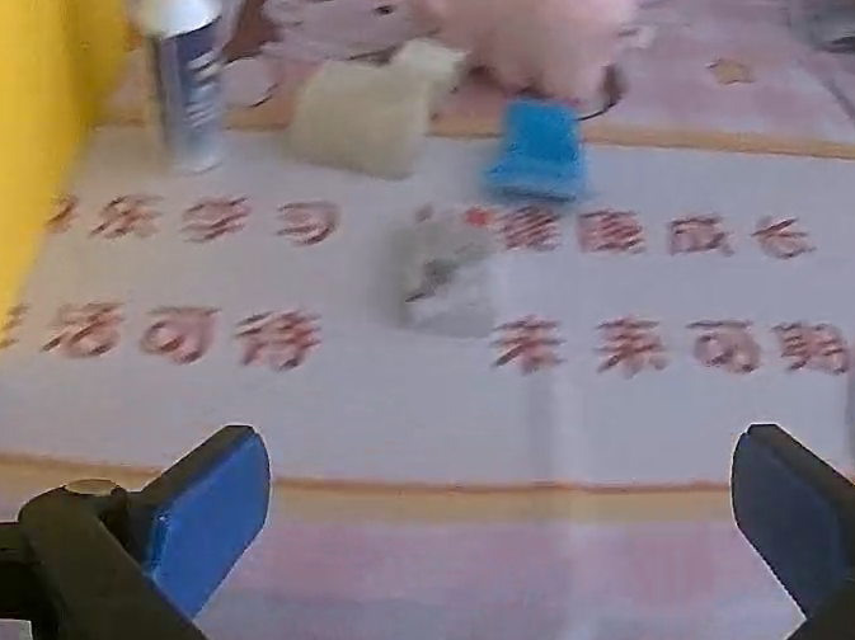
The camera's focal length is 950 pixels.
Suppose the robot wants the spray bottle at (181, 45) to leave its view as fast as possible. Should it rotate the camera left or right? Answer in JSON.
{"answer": "right"}

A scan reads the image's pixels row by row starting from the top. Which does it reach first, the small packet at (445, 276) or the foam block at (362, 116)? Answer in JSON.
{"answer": "the foam block"}

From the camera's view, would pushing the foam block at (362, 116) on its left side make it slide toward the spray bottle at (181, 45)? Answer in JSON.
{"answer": "no"}

